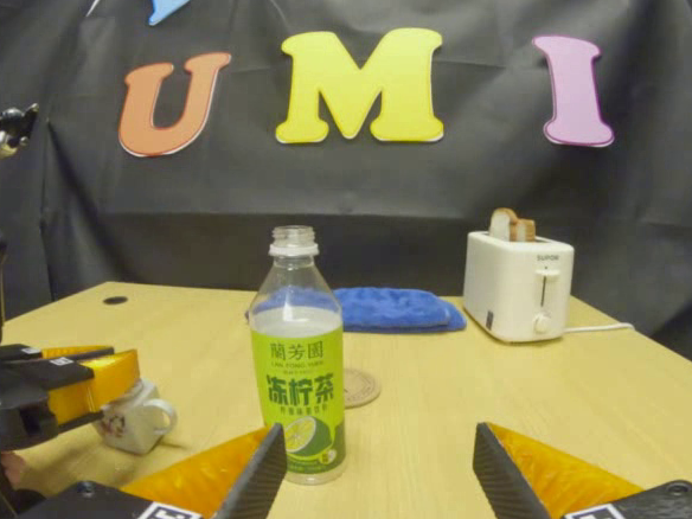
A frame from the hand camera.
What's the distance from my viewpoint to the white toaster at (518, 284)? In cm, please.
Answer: Approximately 47.8 cm.
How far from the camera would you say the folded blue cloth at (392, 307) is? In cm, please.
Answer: About 61.2 cm.
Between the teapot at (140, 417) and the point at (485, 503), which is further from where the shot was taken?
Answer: The teapot at (140, 417) is further.
